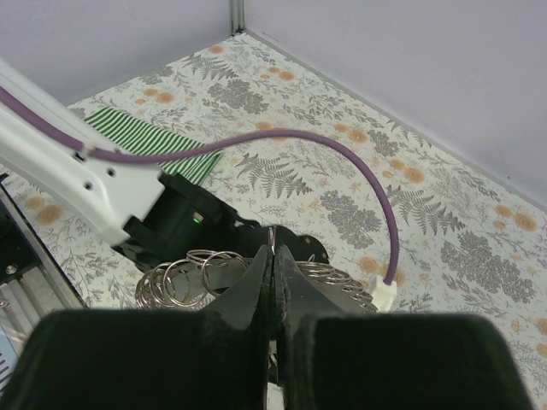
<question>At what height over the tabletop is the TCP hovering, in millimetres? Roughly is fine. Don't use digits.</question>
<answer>three hundred fifty-two millimetres</answer>
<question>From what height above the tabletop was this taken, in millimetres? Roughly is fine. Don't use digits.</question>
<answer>four hundred eighty-four millimetres</answer>
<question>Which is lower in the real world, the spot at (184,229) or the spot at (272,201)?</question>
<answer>the spot at (272,201)</answer>
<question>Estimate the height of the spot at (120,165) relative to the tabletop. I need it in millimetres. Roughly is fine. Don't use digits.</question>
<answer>two hundred ninety-eight millimetres</answer>
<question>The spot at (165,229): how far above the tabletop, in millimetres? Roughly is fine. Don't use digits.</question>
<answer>two hundred sixty-four millimetres</answer>
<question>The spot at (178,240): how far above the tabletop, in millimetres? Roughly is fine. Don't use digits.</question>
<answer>two hundred fifty-eight millimetres</answer>
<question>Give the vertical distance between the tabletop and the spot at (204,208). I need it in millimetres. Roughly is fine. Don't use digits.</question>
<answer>two hundred fifty-eight millimetres</answer>
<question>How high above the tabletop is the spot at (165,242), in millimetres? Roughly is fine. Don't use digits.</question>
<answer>two hundred sixty-two millimetres</answer>
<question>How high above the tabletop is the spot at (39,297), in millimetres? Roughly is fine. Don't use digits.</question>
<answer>zero millimetres</answer>
